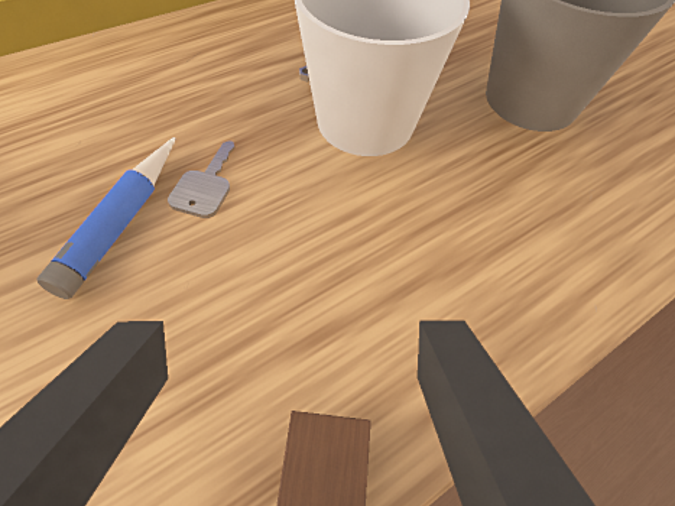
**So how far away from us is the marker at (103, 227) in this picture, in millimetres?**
230 millimetres

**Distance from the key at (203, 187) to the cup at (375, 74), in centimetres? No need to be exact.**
11 centimetres

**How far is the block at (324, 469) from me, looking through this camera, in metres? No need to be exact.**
0.17 metres

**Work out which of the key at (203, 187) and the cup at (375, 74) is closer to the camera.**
the cup

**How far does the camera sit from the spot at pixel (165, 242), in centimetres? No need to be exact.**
25 centimetres

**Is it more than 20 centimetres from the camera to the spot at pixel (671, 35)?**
yep

